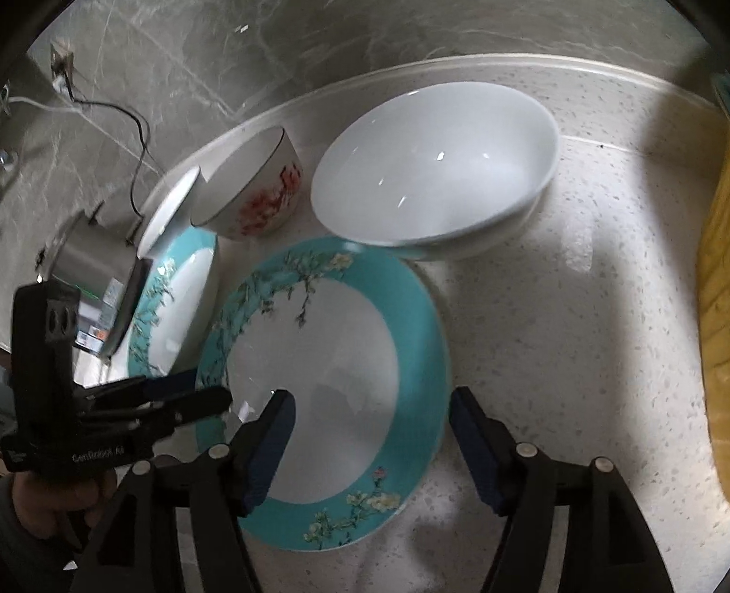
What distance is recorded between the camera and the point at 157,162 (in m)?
0.51

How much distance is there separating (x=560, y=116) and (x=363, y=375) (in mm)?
224

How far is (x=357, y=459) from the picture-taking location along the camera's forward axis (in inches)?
4.97

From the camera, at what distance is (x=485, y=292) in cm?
13.6

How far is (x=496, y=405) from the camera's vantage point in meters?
0.11

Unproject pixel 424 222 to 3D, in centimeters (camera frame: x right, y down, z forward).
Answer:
(3.4, -4.4, 16.2)

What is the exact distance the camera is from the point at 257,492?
0.06 m

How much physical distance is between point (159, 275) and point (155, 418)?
0.838ft

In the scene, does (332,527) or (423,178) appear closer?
(332,527)

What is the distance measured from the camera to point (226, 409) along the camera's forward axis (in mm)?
152

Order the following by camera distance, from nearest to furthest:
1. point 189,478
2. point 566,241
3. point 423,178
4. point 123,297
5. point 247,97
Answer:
point 189,478 → point 566,241 → point 423,178 → point 247,97 → point 123,297

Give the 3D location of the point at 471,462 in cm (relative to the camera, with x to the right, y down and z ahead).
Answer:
(3.5, 5.3, 7.7)

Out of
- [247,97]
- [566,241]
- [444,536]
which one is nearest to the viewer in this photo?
[444,536]

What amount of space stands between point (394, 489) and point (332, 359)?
0.257 ft

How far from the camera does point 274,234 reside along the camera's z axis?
9.55 inches

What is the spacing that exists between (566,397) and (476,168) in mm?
139

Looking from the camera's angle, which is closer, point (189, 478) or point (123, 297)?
point (189, 478)

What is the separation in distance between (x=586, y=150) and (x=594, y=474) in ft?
0.67

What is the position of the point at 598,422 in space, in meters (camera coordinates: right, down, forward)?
(0.099, 0.051, 0.083)

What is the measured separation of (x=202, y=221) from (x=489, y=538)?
0.29m

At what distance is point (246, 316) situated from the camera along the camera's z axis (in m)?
0.20

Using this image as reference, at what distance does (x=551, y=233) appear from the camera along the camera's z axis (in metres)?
0.13
